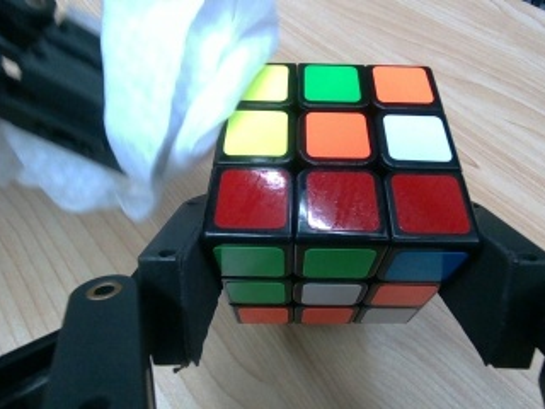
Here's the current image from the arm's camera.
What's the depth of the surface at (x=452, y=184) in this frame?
Approx. 7.1 centimeters

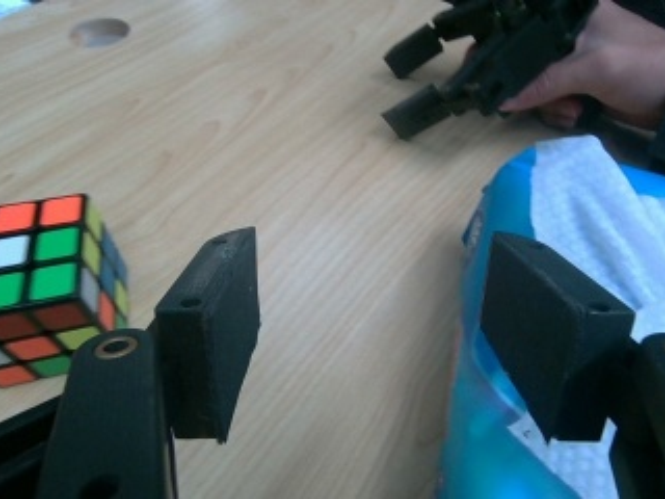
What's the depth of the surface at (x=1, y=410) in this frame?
Approx. 19.3 centimeters

